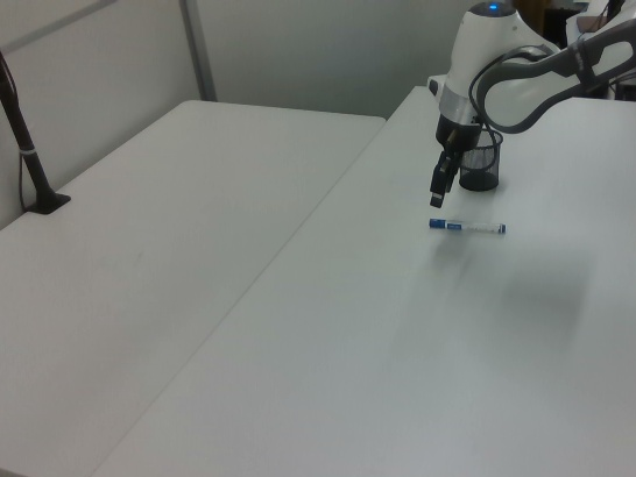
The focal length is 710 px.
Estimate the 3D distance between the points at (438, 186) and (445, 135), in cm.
9.4
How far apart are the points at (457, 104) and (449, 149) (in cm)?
8.7
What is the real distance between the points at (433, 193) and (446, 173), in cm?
7.4
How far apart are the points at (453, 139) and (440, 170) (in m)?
0.055
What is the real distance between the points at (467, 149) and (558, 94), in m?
0.240
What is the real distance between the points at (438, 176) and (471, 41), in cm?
23.0
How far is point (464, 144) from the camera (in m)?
1.181
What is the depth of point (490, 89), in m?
1.002
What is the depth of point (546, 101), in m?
0.984
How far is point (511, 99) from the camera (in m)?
0.990
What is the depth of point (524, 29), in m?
1.052
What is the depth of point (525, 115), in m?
1.001
